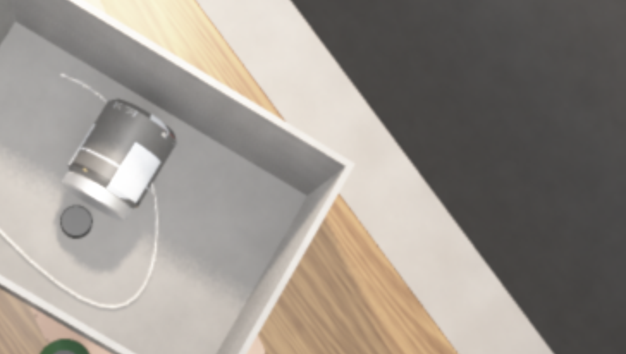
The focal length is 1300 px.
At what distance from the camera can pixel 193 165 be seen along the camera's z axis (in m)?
1.414

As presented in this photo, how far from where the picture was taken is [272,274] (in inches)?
51.16

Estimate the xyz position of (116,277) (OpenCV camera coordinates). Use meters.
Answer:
(-0.210, 0.107, 1.382)

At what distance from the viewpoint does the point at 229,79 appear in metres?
1.438

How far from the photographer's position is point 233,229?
1.411 meters

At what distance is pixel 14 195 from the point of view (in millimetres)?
1376

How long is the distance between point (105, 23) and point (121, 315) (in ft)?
1.105

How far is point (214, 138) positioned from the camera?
141.3 cm

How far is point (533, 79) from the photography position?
152.6 centimetres

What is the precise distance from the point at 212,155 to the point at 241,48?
69.1cm

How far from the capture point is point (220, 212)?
1412mm

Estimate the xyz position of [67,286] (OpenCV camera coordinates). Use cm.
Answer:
(-25.9, 11.5, 137.2)

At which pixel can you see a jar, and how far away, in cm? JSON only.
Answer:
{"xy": [119, 158], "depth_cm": 131.3}
